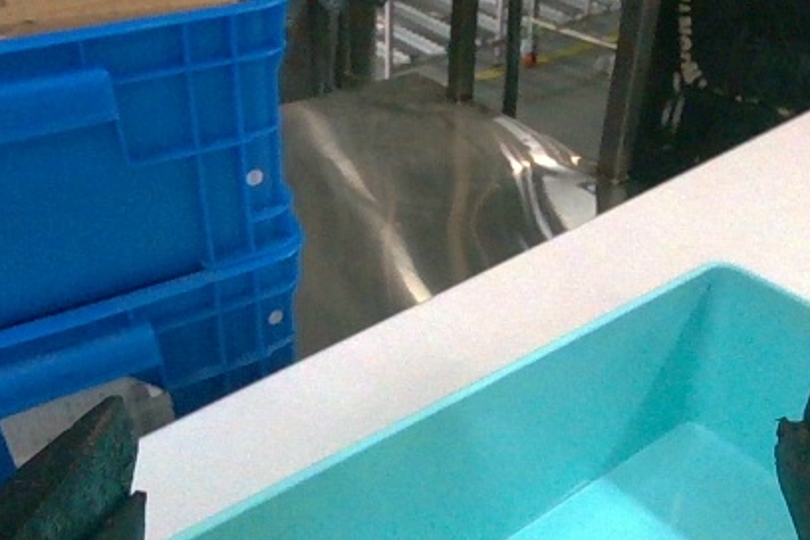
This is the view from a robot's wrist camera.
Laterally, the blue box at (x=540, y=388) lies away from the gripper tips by 5.3 cm to the right.
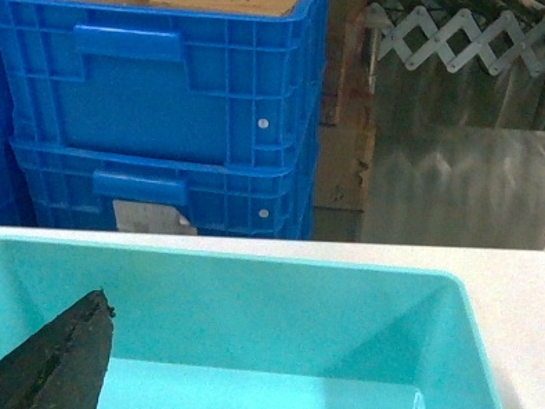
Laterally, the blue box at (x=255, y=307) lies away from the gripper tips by 3.5 cm to the left.
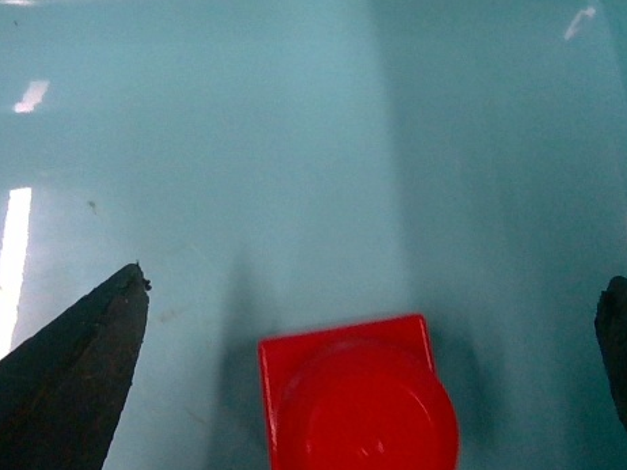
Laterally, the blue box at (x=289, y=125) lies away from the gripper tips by 1.9 cm to the left.
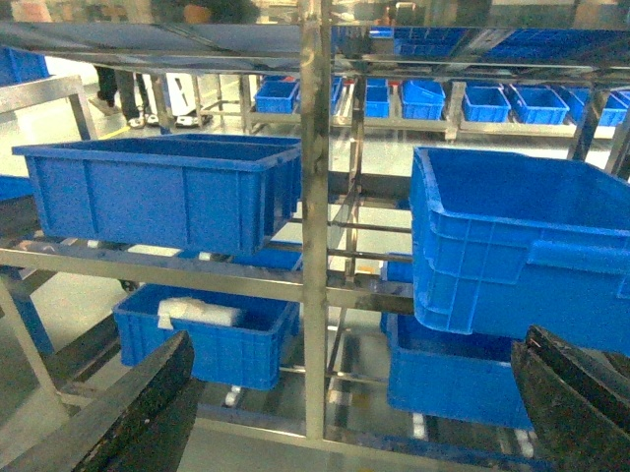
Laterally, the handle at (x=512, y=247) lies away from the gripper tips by 20.5 cm to the right.
